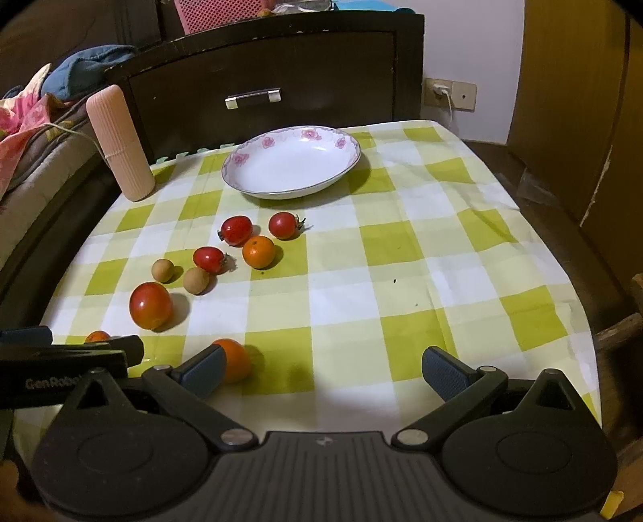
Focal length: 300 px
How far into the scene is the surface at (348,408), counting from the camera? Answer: 196 mm.
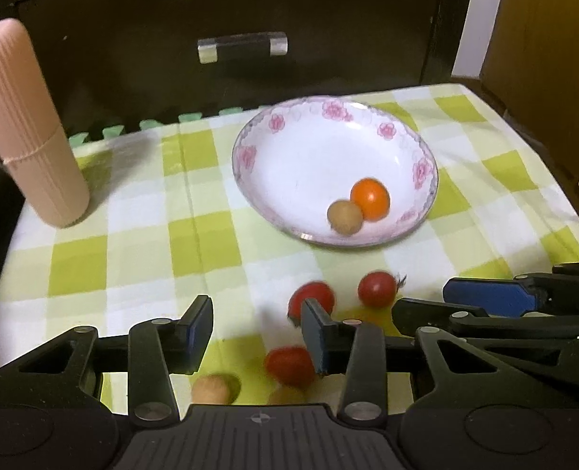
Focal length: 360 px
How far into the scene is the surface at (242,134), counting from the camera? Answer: 312 mm.
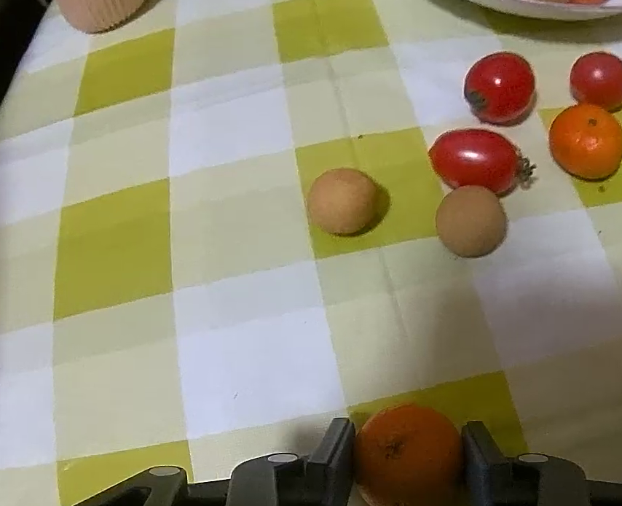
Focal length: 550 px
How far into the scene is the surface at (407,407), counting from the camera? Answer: 142 mm.
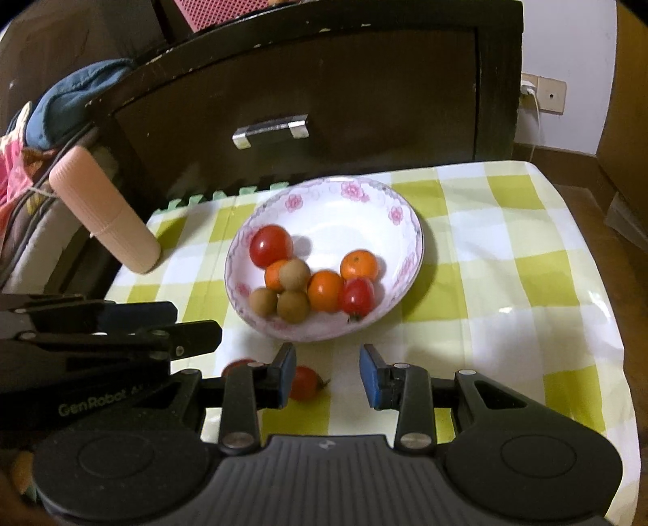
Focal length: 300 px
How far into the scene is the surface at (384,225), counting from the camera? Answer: 285 mm.
